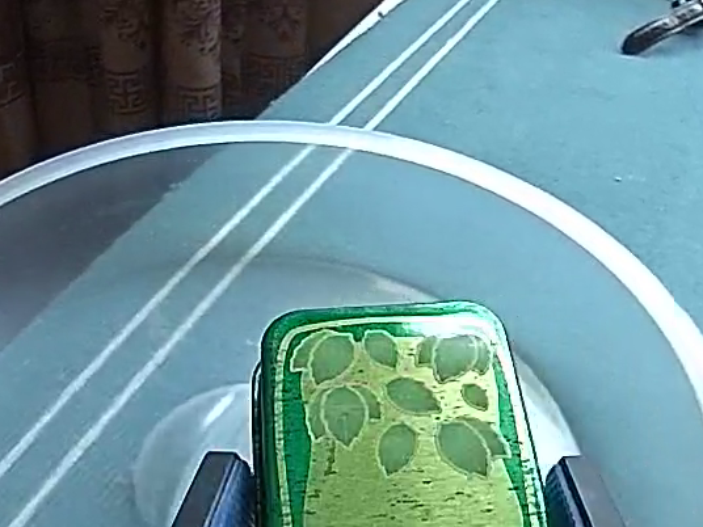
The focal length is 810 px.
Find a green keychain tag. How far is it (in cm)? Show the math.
Location: (401, 500)
Edge pixels: (261, 520), (542, 505)
Size in the image = sqrt((542 - 261)^2 + (520 - 505)^2) = 281 px
Real size: about 3.8 cm
Depth = focal length * real size / size in the image = 810 * 3.8 / 281 = 11.0 cm
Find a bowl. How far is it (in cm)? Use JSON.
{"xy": [15, 400], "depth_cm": 20.1}
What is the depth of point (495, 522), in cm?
10.3
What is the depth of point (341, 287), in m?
0.25
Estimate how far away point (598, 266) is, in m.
0.22
